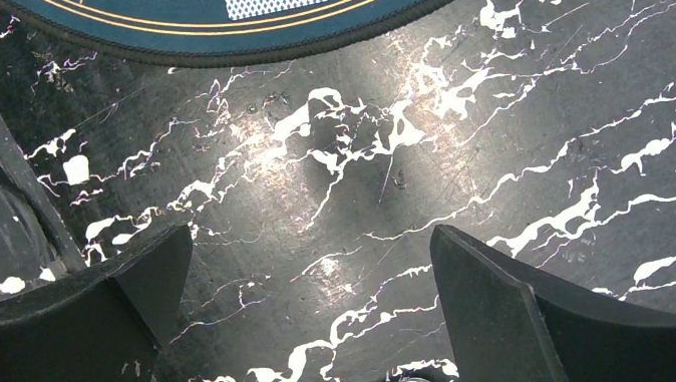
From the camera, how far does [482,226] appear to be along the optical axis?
279mm

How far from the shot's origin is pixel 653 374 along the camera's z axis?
0.183 ft

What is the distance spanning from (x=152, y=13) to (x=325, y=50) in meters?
0.110

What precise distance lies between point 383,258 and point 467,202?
0.211ft

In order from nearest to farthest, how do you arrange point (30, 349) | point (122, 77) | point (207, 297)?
1. point (30, 349)
2. point (122, 77)
3. point (207, 297)

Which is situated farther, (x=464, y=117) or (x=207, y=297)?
(x=207, y=297)

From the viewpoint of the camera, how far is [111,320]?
91 millimetres

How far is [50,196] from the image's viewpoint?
29.5cm

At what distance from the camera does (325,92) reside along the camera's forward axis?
26.8 cm

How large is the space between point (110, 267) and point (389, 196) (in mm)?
199

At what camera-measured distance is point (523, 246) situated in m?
0.280

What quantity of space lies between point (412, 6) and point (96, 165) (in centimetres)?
23.0

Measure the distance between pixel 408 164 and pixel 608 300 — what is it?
193 millimetres

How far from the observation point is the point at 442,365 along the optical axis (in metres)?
0.300

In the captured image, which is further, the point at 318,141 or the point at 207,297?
the point at 207,297

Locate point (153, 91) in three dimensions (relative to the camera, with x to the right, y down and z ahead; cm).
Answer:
(-12.0, -6.5, 27.5)

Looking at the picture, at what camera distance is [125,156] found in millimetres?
285

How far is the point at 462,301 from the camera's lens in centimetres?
11.9

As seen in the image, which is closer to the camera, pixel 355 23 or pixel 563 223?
pixel 355 23

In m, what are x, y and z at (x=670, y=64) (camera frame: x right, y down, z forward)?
(0.190, -0.072, 0.254)

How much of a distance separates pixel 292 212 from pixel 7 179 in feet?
0.688

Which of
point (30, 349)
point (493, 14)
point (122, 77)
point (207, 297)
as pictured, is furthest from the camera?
point (207, 297)

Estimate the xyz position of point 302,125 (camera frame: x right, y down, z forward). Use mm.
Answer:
(-23, -41, 273)
